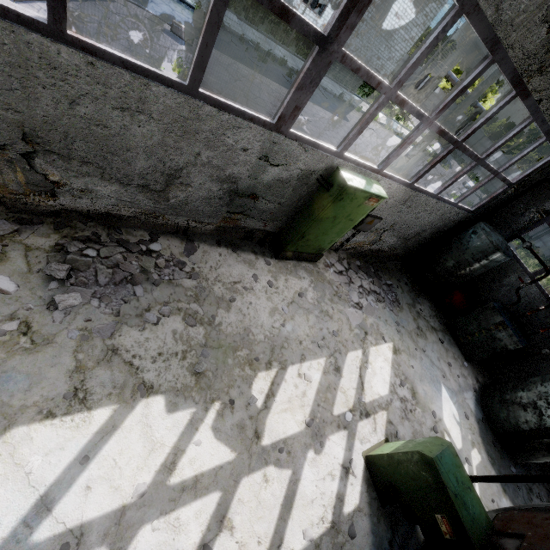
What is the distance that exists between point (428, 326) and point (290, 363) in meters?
5.97

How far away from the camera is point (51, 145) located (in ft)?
11.3

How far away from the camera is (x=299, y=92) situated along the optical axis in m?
3.83

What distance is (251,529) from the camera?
3.63m

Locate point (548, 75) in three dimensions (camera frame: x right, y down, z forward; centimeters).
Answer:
(482, -352, 484)

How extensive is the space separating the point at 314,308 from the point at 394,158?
3632 mm

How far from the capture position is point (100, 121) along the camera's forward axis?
3367 mm

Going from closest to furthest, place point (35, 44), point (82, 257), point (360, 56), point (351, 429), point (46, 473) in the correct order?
point (35, 44) < point (46, 473) < point (82, 257) < point (351, 429) < point (360, 56)

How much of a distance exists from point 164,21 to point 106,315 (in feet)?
39.4

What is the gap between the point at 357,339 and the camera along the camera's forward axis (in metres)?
6.76

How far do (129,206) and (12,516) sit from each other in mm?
3999

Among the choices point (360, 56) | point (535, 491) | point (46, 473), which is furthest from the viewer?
point (360, 56)

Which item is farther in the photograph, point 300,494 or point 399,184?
point 399,184

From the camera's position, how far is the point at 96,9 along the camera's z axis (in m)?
8.52

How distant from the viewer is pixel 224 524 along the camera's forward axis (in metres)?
3.51

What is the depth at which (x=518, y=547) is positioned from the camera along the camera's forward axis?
3895mm

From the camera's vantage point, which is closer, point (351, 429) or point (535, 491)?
point (351, 429)

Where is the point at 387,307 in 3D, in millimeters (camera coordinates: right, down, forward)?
(3358, 965, 8234)

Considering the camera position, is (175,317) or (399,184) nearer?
(175,317)

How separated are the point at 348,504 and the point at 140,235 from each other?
5825mm

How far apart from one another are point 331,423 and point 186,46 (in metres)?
13.5

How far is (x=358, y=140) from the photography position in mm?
16484

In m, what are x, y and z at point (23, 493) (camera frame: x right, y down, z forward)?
(-2.54, 2.21, 2.78)
